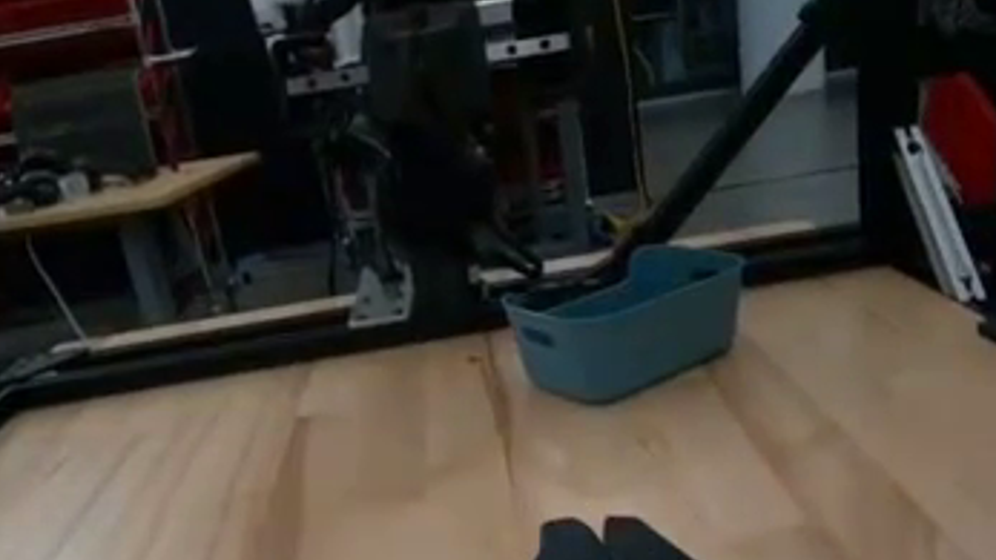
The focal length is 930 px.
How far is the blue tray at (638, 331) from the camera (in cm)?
62.3
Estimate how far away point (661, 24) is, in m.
4.626
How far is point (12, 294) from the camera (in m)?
3.257
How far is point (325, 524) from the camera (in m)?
0.499
